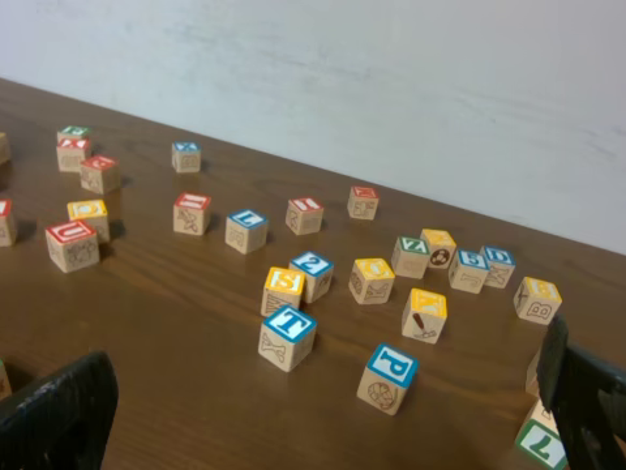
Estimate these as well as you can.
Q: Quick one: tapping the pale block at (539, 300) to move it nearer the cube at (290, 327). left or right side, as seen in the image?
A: right
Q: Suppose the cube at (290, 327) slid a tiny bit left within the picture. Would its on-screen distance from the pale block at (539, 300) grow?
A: yes
